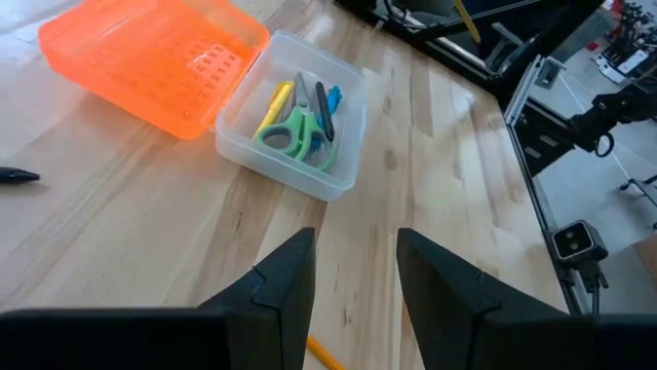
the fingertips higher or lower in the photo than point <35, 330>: higher
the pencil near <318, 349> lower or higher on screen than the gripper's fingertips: lower
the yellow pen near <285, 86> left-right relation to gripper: left
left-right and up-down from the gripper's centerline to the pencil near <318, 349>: left by 2 cm, down by 13 cm
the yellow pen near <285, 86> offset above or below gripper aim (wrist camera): up by 3 cm
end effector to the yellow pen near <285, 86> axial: 30 cm
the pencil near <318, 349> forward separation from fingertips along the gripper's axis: 8 cm
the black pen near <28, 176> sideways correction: left by 21 cm
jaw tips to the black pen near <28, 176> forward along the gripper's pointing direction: 11 cm
